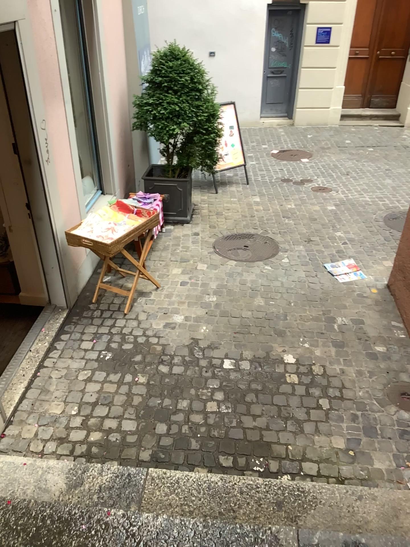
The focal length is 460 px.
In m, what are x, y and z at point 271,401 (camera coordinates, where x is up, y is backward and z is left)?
(-0.91, -3.08, -0.45)

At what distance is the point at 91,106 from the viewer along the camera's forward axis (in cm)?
465

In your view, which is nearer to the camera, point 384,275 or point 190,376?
point 190,376

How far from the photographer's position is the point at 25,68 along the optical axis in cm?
302

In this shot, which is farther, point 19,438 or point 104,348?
point 104,348

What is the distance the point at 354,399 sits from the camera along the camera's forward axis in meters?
3.09

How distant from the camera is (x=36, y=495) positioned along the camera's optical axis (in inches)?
91.0

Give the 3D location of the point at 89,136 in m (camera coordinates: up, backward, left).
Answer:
(1.38, -4.80, 1.21)

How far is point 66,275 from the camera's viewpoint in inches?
149

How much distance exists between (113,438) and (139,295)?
1.55m

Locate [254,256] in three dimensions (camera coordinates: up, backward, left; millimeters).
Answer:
(116, -4738, -520)

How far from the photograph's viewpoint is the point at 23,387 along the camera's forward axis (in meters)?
3.13

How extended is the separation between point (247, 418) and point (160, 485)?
0.77 m

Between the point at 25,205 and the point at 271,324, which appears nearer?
the point at 25,205

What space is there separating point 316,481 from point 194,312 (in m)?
1.77

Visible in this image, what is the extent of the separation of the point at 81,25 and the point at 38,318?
275 cm

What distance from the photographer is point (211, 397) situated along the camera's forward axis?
311 cm

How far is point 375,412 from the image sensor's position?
299 centimetres

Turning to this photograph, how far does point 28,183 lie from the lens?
10.9 feet

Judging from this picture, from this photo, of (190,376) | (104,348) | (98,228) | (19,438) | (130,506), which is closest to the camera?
(130,506)

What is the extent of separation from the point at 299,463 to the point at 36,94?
2.92 metres

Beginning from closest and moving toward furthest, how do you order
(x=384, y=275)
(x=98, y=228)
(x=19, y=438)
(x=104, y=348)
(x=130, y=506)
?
(x=130, y=506) < (x=19, y=438) < (x=104, y=348) < (x=98, y=228) < (x=384, y=275)

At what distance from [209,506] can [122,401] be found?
106 centimetres
